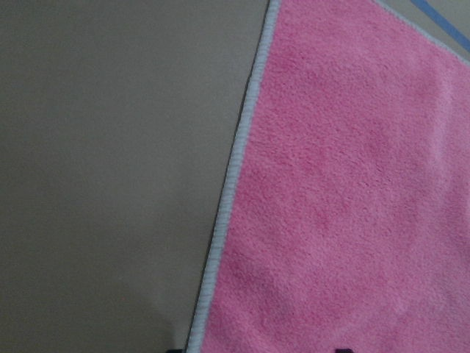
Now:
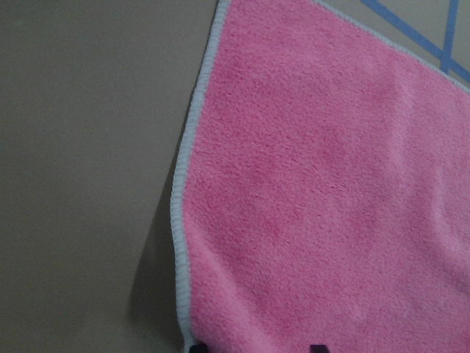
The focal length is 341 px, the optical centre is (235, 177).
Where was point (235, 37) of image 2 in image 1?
[289, 26]
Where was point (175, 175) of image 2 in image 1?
[230, 166]
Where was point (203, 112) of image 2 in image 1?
[258, 101]
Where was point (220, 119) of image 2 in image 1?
[274, 109]
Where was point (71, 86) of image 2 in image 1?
[133, 70]
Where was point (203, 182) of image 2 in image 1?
[258, 172]
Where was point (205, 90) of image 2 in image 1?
[260, 80]
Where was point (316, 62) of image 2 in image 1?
[364, 54]
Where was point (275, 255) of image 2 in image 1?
[325, 247]
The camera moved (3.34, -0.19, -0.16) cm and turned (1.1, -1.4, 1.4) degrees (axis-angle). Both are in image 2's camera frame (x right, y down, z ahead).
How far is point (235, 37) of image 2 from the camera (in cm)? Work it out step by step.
Match in image 1: (289, 26)
Lens distortion: small
Without the rotation = (289, 26) rotated by (-1.1, 1.4, -1.4) degrees = (293, 32)
Shift in x = 293 - 235 = 58 px
Pixels from centre = 293 - 235 = 58 px
Depth = (focal length * move right - pixels from centre * move ahead) / shift = (341 * 3.34 - 58 * (-0.16)) / 58 = (1138.94 - (-9.28)) / 58 = 1148.22 / 58 = 19.8 cm
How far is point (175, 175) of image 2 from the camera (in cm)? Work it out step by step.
Match in image 1: (230, 166)
Lens distortion: small
Without the rotation = (230, 166) rotated by (-1.1, 1.4, -1.4) degrees = (238, 173)
Shift in x = 238 - 175 = 63 px
Pixels from centre = 238 - 235 = 3 px
Depth = (focal length * move right - pixels from centre * move ahead) / shift = (341 * 3.34 - 3 * (-0.16)) / 63 = (1138.94 - (-0.48)) / 63 = 1139.42 / 63 = 18.1 cm
